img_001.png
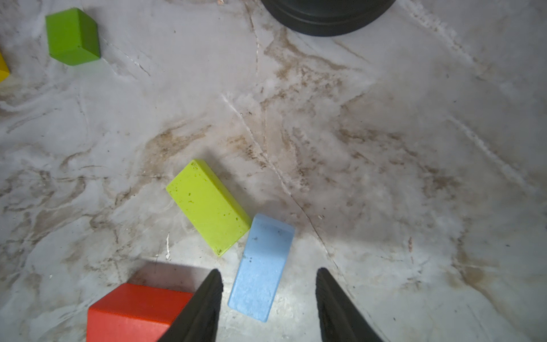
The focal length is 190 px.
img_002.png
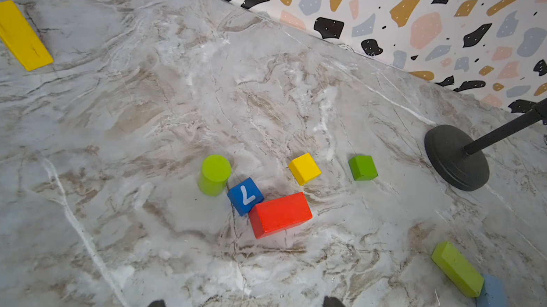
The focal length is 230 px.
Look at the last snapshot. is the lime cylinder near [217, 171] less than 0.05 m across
yes
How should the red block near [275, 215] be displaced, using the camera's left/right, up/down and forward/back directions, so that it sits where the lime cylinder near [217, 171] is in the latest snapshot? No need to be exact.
left by 0.06 m, up by 0.04 m, back by 0.01 m
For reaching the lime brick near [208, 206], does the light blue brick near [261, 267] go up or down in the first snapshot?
up
